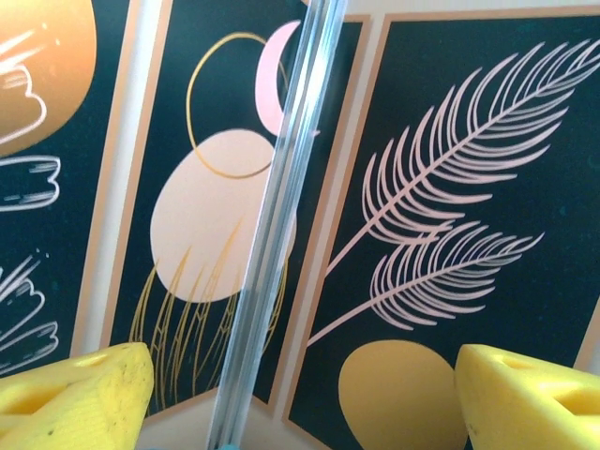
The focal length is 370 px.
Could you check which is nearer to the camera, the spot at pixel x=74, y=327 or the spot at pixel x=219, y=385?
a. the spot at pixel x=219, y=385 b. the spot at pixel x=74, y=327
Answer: b
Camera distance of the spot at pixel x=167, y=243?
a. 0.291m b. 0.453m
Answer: b
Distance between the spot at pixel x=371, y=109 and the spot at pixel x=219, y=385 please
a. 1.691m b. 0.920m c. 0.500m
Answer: c
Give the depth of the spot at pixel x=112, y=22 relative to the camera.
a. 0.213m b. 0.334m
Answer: b
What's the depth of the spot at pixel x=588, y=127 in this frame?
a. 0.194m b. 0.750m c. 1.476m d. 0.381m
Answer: d
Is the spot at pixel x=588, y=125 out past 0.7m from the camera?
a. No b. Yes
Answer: a
